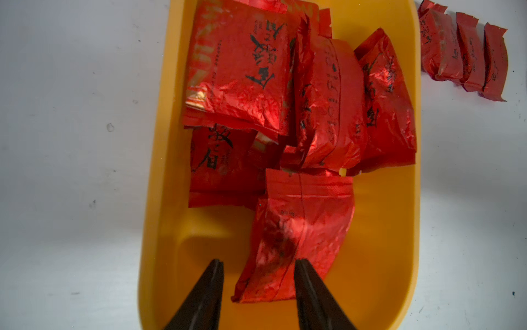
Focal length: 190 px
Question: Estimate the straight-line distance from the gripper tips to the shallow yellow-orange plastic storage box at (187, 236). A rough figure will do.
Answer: Close to 7 cm.

